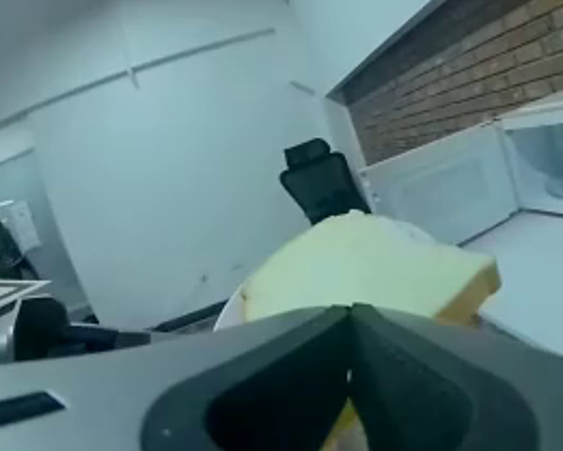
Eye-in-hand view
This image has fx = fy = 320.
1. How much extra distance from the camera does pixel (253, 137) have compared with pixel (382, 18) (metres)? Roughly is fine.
1.5 meters
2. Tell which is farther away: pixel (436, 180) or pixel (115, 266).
Pixel (115, 266)
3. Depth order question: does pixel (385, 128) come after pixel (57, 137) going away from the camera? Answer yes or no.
No
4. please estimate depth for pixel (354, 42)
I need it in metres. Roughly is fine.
1.6 meters
